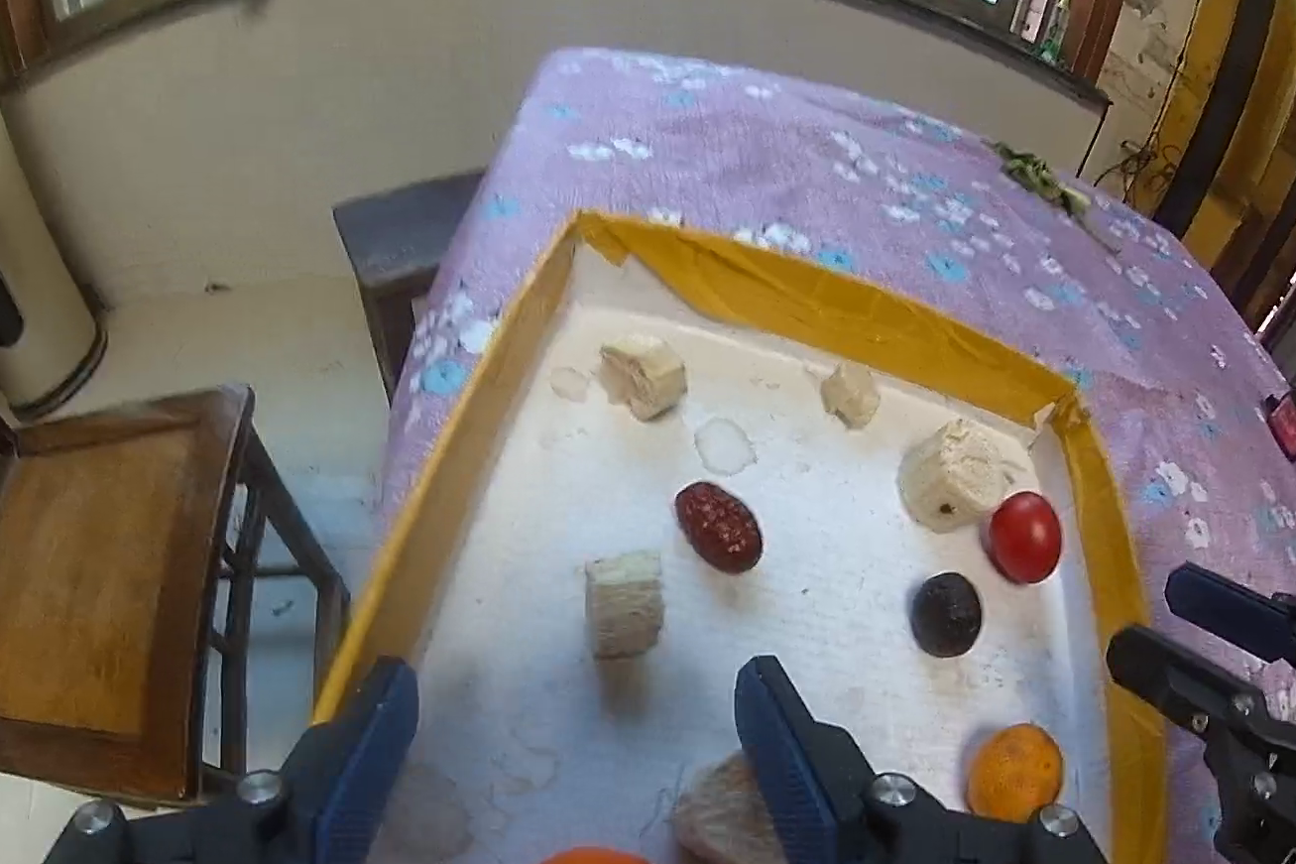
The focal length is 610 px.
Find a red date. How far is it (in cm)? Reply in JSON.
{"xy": [718, 526], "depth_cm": 16.7}
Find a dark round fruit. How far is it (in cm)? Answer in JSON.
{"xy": [947, 613], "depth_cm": 15.4}
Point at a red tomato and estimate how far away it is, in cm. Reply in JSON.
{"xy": [1023, 536], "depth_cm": 16.8}
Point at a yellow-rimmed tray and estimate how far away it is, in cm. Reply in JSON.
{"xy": [830, 291], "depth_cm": 20.4}
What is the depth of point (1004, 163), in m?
0.428
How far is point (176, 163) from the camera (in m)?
1.055
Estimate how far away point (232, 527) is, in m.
0.643
